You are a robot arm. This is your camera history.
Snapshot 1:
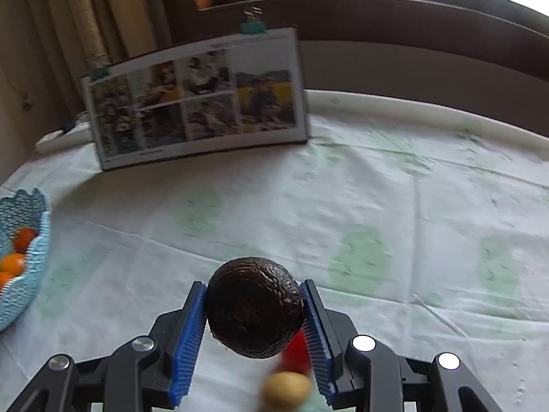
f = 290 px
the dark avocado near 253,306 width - 1.5 in
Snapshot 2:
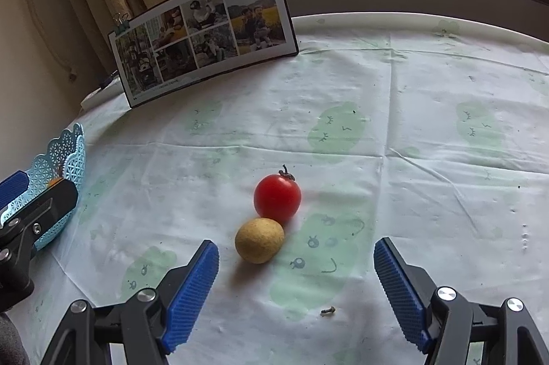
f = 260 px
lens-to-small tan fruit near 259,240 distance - 5.2 in
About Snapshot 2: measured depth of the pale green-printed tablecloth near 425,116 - 7.5 in
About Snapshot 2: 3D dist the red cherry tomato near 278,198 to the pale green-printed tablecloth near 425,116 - 5.5 in
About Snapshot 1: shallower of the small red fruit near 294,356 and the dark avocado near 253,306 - the dark avocado
